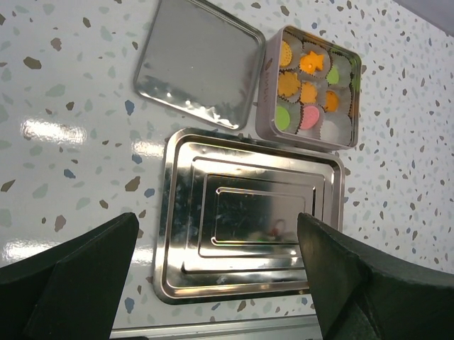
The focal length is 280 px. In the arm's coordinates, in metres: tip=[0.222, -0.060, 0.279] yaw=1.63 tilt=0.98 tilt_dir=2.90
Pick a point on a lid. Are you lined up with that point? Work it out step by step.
Lid: pixel (202, 58)
Spot straight below the gripper: (147, 201)
Error right in the image: about 0.078 m
Error up in the image: about 0.226 m
Image right, in the arm's axes = (cos(yaw), sin(yaw)) = (cos(1.63), sin(1.63)) = (-0.059, 0.998)
Image up, in the arm's axes = (-sin(yaw), cos(yaw)) = (-0.998, -0.059)
Move = error right * image right + error up * image up = 0.078 * (-0.059, 0.998) + 0.226 * (-0.998, -0.059) = (-0.230, 0.065) m
New position = tip + move = (0.222, -0.060) + (-0.230, 0.065) = (-0.008, 0.005) m
Length of the move = sqrt((-0.230)^2 + 0.065^2) = 0.239 m
Lined up (within 0.02 m)? 0.239 >= 0.02, so no
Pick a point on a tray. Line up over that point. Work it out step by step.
Tray: pixel (237, 191)
Spot straight below the gripper: (147, 201)
Error right in the image: about 0.141 m
Error up in the image: about 0.015 m
Image right, in the arm's axes = (cos(yaw), sin(yaw)) = (cos(1.63), sin(1.63)) = (-0.059, 0.998)
Image up, in the arm's axes = (-sin(yaw), cos(yaw)) = (-0.998, -0.059)
Move = error right * image right + error up * image up = 0.141 * (-0.059, 0.998) + 0.015 * (-0.998, -0.059) = (-0.023, 0.140) m
New position = tip + move = (0.222, -0.060) + (-0.023, 0.140) = (0.199, 0.080) m
Length of the move = sqrt((-0.023)^2 + 0.140^2) = 0.142 m
Lined up already (within 0.02 m)? 0.142 >= 0.02, so no
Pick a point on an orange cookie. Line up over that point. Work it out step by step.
Orange cookie: pixel (289, 84)
Spot straight below the gripper: (147, 201)
Error right in the image: about 0.224 m
Error up in the image: about 0.197 m
Image right, in the arm's axes = (cos(yaw), sin(yaw)) = (cos(1.63), sin(1.63)) = (-0.059, 0.998)
Image up, in the arm's axes = (-sin(yaw), cos(yaw)) = (-0.998, -0.059)
Move = error right * image right + error up * image up = 0.224 * (-0.059, 0.998) + 0.197 * (-0.998, -0.059) = (-0.210, 0.212) m
New position = tip + move = (0.222, -0.060) + (-0.210, 0.212) = (0.012, 0.152) m
Length of the move = sqrt((-0.210)^2 + 0.212^2) = 0.298 m
Lined up already (within 0.02 m)? 0.298 >= 0.02, so no
